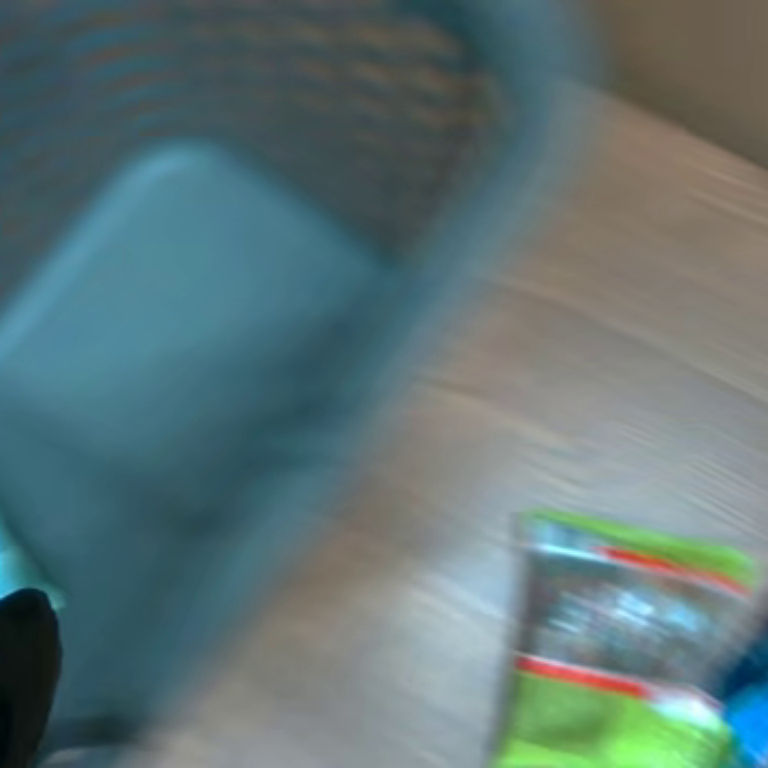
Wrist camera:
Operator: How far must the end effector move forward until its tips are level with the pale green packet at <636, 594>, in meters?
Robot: Roughly 0.277 m
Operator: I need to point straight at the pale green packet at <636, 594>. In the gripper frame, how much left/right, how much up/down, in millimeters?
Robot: 146 mm to the right and 250 mm down
